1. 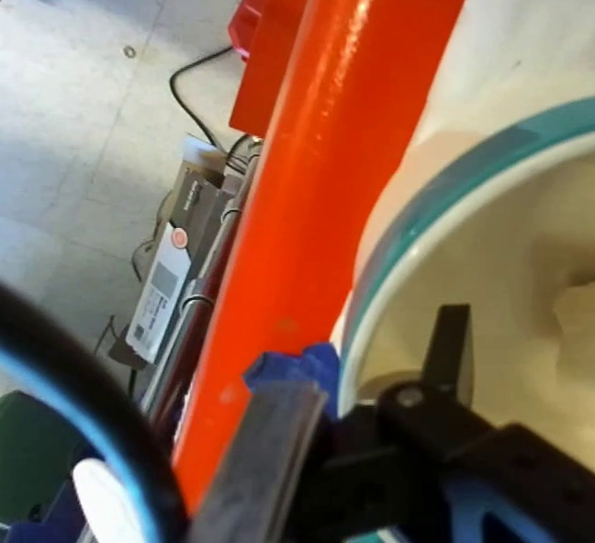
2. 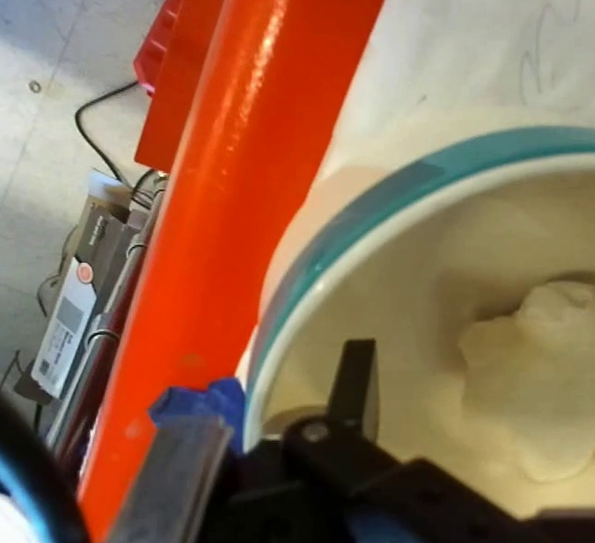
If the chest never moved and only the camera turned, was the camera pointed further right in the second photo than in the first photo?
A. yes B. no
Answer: A.
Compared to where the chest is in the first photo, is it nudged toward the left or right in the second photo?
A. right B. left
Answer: B.
